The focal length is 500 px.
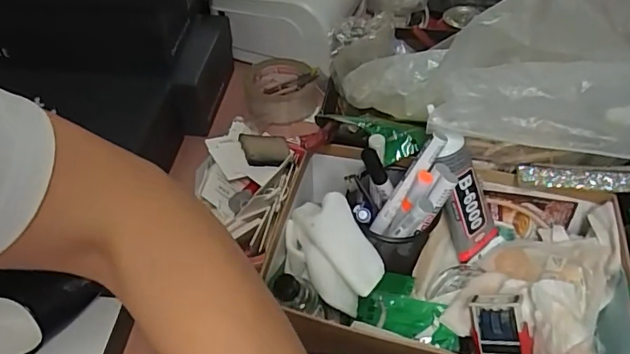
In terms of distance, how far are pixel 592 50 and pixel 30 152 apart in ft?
1.331

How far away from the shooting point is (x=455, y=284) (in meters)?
0.498

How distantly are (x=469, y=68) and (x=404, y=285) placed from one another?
0.205 m

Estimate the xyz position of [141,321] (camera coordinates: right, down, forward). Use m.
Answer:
(-0.094, 0.078, 0.275)

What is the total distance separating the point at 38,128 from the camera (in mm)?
242

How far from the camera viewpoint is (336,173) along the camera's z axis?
55.7 centimetres

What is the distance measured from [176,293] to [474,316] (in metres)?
0.273

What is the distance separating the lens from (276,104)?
67.8 cm

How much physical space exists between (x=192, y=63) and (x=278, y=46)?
153mm

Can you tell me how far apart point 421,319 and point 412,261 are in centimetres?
6.0

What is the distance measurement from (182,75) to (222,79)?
121mm

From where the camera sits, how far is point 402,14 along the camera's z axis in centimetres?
80.4

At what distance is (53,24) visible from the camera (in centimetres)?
55.2

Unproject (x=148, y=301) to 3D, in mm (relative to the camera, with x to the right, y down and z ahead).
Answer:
(-89, 66, 269)

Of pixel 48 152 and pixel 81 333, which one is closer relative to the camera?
pixel 48 152

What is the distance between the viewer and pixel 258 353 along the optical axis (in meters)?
0.261

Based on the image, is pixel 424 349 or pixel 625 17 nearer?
pixel 424 349

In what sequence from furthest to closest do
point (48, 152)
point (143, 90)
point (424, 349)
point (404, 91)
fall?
point (143, 90), point (404, 91), point (424, 349), point (48, 152)

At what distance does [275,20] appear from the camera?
664 mm

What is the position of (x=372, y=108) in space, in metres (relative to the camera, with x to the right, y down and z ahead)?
(0.063, -0.074, 0.539)

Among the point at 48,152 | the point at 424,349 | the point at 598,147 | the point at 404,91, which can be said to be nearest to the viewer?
the point at 48,152

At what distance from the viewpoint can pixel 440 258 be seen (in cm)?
52.2

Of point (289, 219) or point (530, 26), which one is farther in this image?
point (289, 219)
